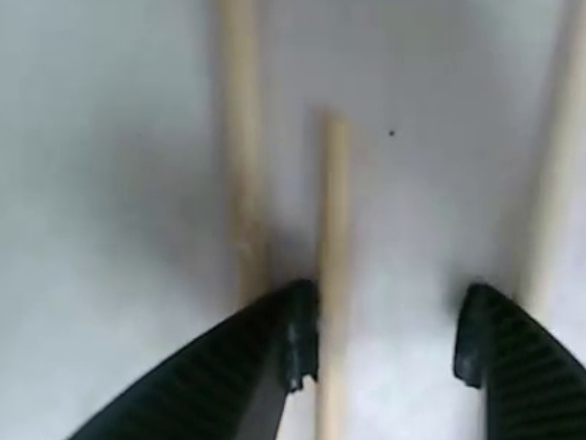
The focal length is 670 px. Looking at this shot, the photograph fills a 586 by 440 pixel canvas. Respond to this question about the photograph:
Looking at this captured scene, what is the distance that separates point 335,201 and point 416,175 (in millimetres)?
16

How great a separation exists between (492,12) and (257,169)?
0.051 metres

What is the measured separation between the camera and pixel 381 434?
146 mm

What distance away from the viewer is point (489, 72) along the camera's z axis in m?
0.119

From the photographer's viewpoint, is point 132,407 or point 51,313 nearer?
point 132,407

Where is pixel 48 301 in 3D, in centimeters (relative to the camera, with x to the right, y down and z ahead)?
(-4.7, 1.6, 13.7)

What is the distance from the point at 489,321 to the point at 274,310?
0.038 m

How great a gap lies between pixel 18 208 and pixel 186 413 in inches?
2.22

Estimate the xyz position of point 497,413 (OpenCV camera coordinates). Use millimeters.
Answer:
(29, 27, 94)

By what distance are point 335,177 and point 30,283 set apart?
62 mm

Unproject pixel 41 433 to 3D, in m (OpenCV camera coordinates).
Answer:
(-0.052, 0.044, 0.147)

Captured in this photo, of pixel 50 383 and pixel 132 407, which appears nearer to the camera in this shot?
pixel 132 407

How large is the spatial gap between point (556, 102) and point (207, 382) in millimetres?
79

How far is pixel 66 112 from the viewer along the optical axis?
124 mm

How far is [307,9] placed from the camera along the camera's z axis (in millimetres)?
116

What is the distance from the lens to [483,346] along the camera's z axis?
0.111 m

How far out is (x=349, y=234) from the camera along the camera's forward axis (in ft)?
0.428

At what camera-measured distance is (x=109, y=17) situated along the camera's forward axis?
118mm

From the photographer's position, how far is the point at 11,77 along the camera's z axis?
12.2 centimetres

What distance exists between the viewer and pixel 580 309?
134 millimetres
